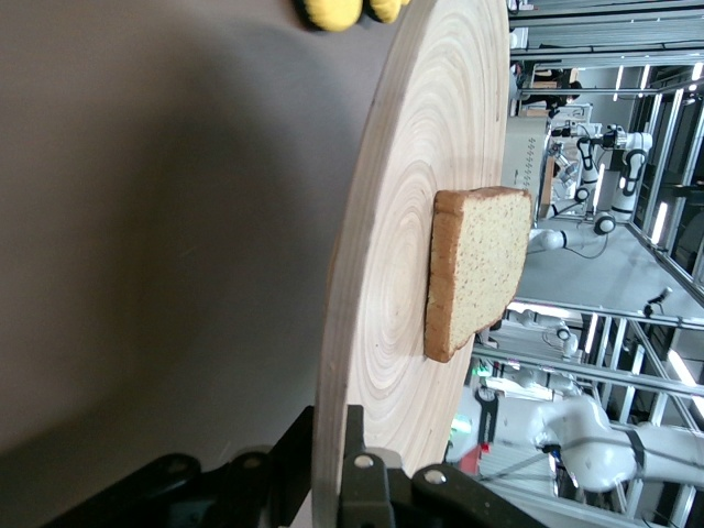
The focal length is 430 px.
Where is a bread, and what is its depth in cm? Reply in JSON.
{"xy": [480, 226], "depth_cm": 20.9}
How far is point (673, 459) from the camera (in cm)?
90.3
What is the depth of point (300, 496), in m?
0.129
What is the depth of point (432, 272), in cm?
20.6
